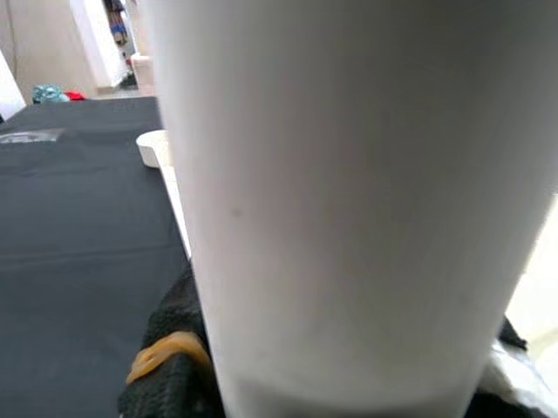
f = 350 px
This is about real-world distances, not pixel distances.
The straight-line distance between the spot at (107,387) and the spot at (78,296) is 4 in.
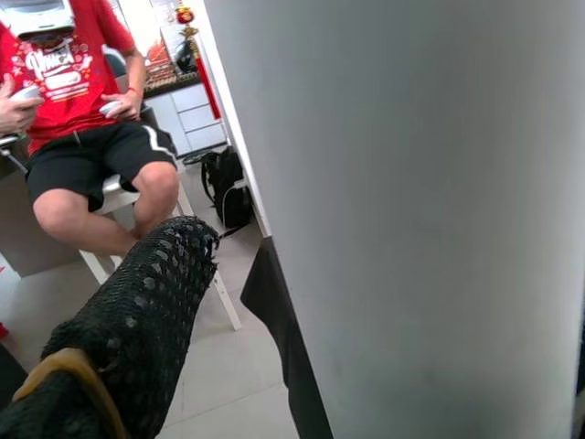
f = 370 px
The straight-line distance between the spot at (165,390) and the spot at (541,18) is 3 in.
